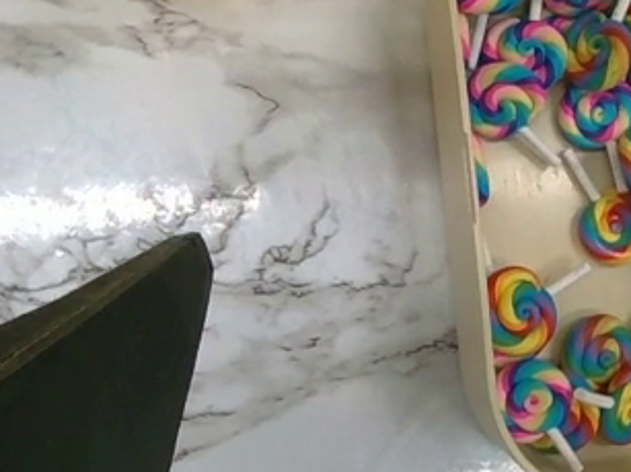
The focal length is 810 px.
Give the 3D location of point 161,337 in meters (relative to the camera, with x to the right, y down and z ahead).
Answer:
(-0.024, 0.016, 0.135)

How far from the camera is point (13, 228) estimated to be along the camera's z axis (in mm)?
255

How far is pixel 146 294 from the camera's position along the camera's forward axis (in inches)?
5.11

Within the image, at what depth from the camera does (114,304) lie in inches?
4.81

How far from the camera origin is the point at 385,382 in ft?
0.844

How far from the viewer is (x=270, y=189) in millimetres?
259

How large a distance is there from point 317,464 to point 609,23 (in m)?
0.163

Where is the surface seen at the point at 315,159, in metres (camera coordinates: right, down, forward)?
(0.001, -0.025, 0.260)

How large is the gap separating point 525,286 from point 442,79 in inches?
2.69

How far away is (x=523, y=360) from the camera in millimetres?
243

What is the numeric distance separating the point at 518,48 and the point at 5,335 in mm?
183

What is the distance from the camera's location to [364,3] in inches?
10.34

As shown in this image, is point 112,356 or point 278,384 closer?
point 112,356

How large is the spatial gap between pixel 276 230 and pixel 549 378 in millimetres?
96

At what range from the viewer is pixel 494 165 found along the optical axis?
25.7 cm

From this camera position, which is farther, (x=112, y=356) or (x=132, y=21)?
(x=132, y=21)

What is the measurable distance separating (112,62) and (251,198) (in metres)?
0.060

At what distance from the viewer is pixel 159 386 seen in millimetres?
134

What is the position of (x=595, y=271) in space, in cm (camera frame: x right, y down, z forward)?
(9.2, 1.2, 25.5)
